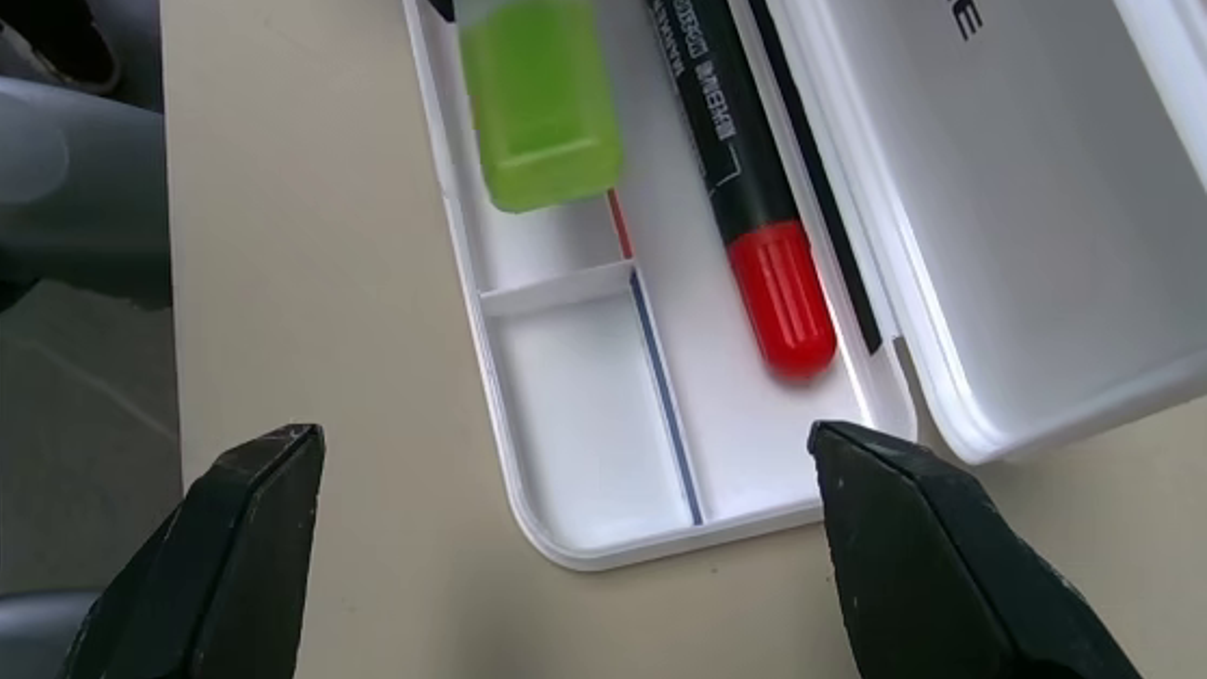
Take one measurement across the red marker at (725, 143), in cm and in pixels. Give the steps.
Actual span: about 1.6 cm
Edges: (698, 153), (769, 129)
Apparent span = sqrt((769 - 698)^2 + (153 - 129)^2) = 75 px
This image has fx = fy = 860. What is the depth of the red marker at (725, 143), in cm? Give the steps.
Depth = focal length * actual span / apparent span = 860 * 1.6 / 75 = 18.3 cm
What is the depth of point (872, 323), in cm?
17.6
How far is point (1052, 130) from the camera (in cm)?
12.2
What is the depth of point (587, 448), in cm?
18.2
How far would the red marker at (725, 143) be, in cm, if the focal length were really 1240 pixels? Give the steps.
Depth = focal length * actual span / apparent span = 1240 * 1.6 / 75 = 26.5 cm
